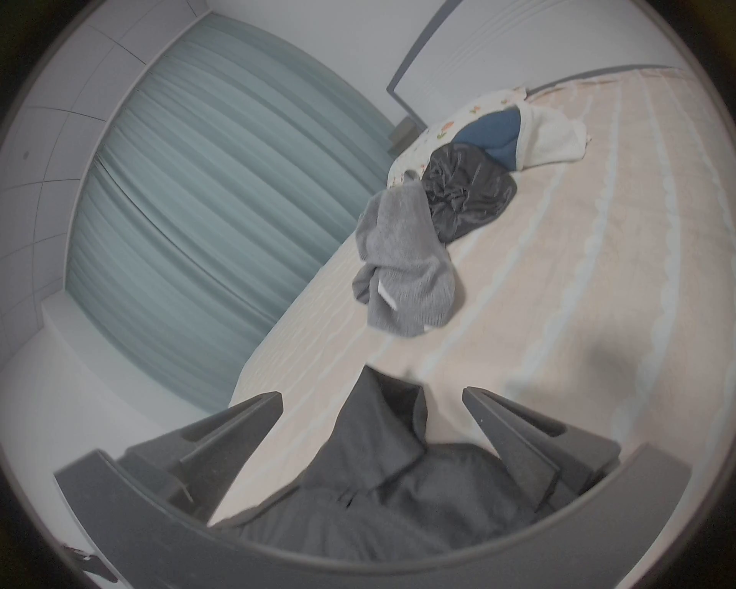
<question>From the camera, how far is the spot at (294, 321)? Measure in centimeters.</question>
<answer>77.2 centimeters</answer>
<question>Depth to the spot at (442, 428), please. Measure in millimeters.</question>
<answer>132 millimeters</answer>
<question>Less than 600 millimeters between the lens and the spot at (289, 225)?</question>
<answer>no</answer>
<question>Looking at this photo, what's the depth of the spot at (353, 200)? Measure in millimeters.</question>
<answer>1277 millimeters</answer>
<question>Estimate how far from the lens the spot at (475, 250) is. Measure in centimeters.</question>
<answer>23.1 centimeters</answer>
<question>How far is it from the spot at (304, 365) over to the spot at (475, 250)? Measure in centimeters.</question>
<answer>39.5 centimeters</answer>
